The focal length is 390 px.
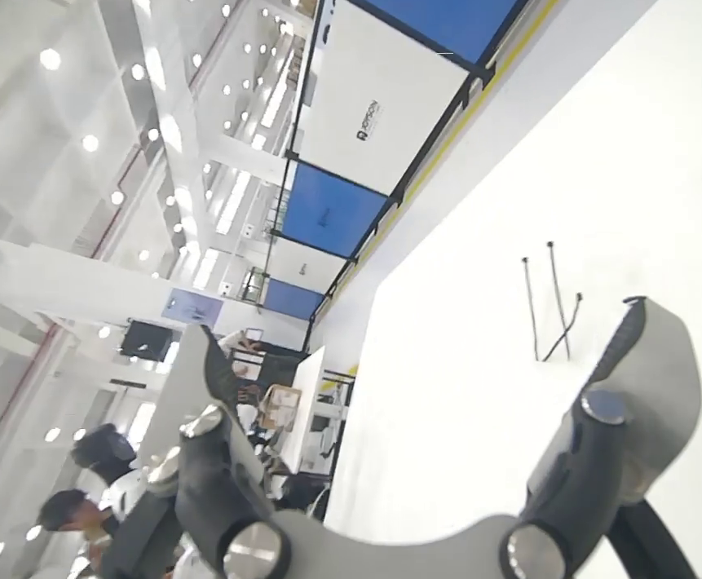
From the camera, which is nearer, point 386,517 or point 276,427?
point 386,517

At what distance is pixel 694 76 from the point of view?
0.771ft

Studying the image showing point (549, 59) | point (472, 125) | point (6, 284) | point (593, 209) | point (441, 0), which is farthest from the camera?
point (6, 284)

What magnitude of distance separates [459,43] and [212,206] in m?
4.737

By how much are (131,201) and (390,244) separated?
4803mm

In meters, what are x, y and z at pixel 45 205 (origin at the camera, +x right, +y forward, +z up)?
(-3.668, 5.146, 1.023)

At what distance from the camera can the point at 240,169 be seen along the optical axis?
19.452 ft

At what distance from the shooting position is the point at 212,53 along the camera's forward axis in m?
5.856

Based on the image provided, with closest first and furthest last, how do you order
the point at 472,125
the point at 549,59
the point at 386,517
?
the point at 386,517
the point at 549,59
the point at 472,125

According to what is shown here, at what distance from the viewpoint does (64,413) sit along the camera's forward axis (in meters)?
5.674

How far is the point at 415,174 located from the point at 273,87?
3.944 m

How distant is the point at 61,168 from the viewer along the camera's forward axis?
5198 mm

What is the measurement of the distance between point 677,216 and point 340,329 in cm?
380.1

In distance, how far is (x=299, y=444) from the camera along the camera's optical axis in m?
1.626

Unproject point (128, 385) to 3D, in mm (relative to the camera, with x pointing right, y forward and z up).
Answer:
(-3180, 5853, -1423)

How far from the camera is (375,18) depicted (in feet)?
7.003

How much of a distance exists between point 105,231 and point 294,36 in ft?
13.558

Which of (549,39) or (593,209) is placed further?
(549,39)

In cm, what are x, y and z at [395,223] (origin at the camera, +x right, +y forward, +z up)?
(43.3, 319.3, 57.6)

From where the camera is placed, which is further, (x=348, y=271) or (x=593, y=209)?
(x=348, y=271)

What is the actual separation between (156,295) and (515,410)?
225.47 inches

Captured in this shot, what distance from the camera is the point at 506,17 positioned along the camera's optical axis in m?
1.949

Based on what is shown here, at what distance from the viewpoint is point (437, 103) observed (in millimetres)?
2478
